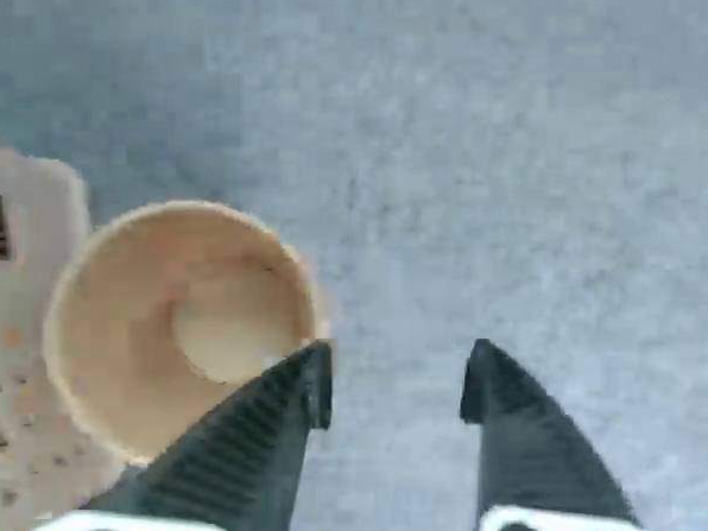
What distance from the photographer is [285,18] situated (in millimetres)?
265

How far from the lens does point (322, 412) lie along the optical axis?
0.405ft

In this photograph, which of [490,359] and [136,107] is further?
[136,107]

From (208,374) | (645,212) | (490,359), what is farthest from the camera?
(645,212)

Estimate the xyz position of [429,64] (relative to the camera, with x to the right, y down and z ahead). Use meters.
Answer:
(0.038, -0.100, 0.268)

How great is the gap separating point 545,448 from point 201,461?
0.193 ft

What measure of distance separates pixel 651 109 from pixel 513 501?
0.855 ft

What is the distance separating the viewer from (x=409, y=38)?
268 mm

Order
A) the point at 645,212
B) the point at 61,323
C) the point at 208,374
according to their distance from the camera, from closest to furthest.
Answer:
the point at 61,323 < the point at 208,374 < the point at 645,212

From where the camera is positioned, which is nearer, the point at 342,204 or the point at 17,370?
the point at 17,370

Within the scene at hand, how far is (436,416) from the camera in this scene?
0.255 meters

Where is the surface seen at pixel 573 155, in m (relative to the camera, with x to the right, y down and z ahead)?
(0.110, -0.055, 0.270)

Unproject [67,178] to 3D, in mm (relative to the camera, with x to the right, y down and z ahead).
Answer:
(-122, -37, 230)

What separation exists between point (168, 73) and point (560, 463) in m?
0.243

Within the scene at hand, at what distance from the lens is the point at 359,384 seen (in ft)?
0.822

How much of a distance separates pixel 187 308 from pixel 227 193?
0.187 ft

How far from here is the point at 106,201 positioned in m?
0.249

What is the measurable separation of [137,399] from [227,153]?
0.125 metres

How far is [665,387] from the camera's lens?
26.4 cm

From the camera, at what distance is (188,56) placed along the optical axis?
260 millimetres

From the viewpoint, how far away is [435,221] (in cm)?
25.9

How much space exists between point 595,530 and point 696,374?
231 mm

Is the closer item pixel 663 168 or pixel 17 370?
pixel 17 370
